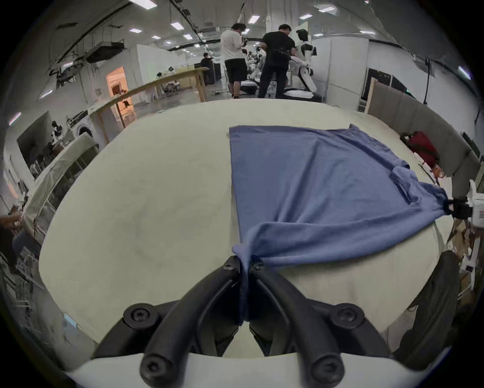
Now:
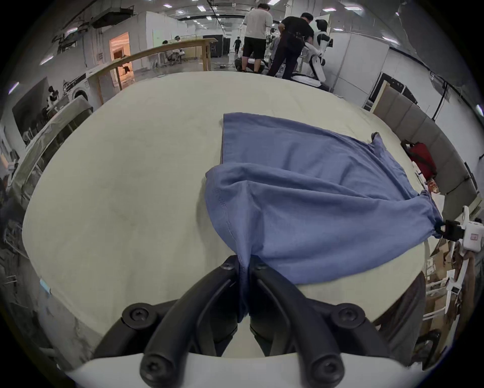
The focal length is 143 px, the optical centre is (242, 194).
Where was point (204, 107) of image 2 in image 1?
[210, 144]
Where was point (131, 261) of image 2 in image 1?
[166, 300]
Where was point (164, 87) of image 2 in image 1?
[167, 123]
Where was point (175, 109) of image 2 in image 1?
[183, 148]
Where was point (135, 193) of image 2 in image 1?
[160, 237]
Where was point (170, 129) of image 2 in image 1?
[182, 170]
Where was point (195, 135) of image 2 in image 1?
[208, 175]
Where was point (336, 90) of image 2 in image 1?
[329, 97]
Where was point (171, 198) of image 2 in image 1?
[196, 239]
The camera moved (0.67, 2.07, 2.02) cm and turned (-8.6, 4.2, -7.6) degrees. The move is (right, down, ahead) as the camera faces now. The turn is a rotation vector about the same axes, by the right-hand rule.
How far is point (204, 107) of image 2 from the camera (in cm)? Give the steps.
In image 1: (210, 144)
Lens distortion: too large to triangulate
Estimated depth ≈ 32.7 cm
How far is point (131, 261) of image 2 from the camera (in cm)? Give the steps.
In image 1: (166, 300)
Lens distortion: too large to triangulate
Estimated depth ≈ 11.9 cm
